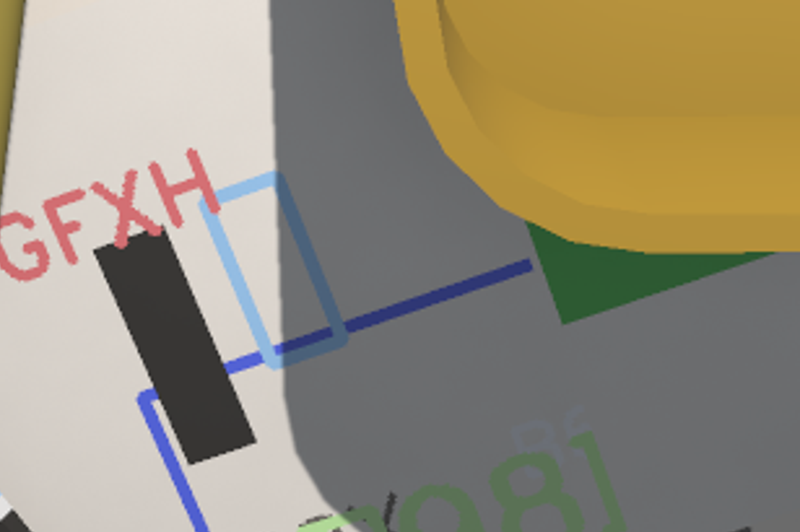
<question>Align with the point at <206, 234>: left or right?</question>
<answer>left</answer>
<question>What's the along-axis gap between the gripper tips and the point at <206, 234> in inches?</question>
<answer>8.9</answer>
